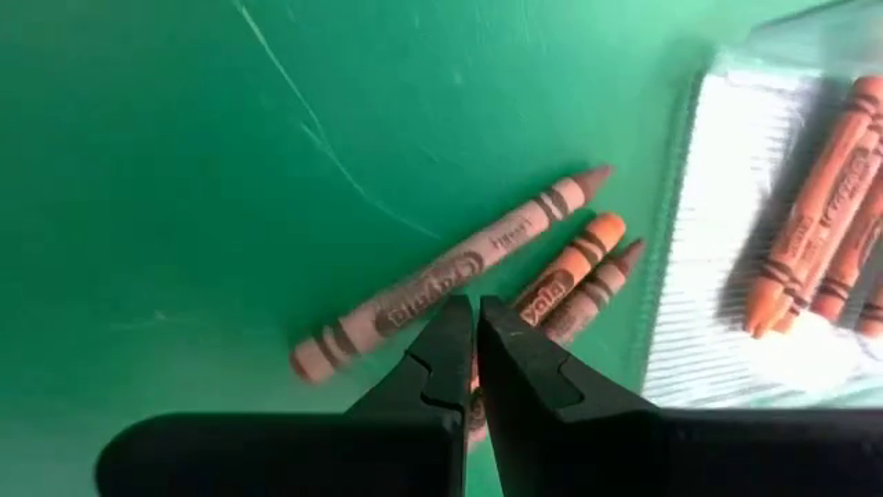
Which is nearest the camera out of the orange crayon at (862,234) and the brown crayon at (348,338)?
Of the orange crayon at (862,234) and the brown crayon at (348,338), the shallower in depth is the brown crayon.
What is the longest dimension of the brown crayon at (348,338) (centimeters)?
The real-world length of the brown crayon at (348,338) comes to approximately 9.4 centimeters.
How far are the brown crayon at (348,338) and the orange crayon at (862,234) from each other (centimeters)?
The Euclidean distance from the brown crayon at (348,338) to the orange crayon at (862,234) measures 18.5 centimeters.
